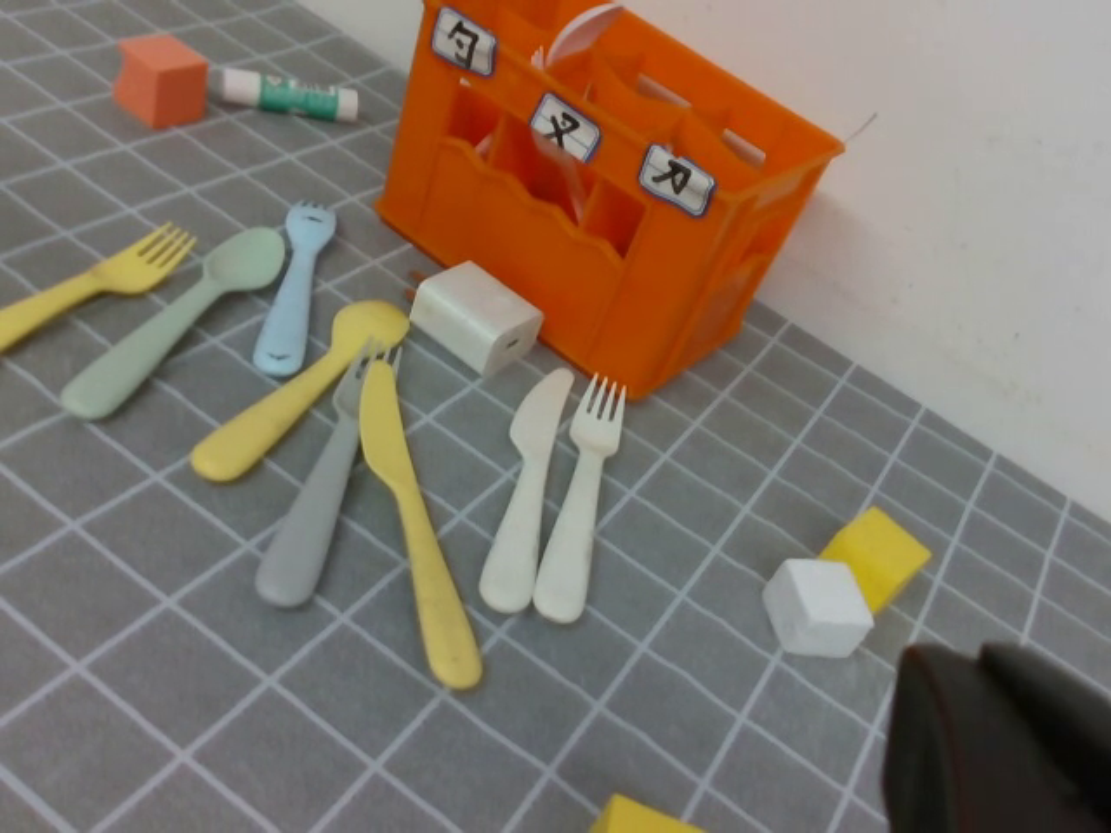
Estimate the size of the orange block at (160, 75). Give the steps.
Actual size ≈ 5.1 cm
Edges: (157, 127), (163, 36)
Size in the image = √((163 − 157)² + (127 − 36)²) = 91 px
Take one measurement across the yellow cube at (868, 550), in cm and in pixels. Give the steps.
Actual size ≈ 3.5 cm
Edges: (845, 527), (904, 586)
Size in the image = √((904 − 845)² + (586 − 527)²) = 83 px
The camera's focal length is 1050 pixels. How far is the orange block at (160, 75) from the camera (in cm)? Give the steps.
Depth = focal length × actual size ÷ size in the image = 1050 × 5.1 ÷ 91 = 58.8 cm
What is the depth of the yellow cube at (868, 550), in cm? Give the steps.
Depth = focal length × actual size ÷ size in the image = 1050 × 3.5 ÷ 83 = 44.3 cm
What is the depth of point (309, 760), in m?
0.350
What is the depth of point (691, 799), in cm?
38.5
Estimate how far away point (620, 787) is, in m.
0.379
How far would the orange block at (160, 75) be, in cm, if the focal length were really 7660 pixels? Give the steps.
Depth = focal length × actual size ÷ size in the image = 7660 × 5.1 ÷ 91 = 429.3 cm
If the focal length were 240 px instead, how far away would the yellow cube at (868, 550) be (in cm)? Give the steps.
Depth = focal length × actual size ÷ size in the image = 240 × 3.5 ÷ 83 = 10.1 cm
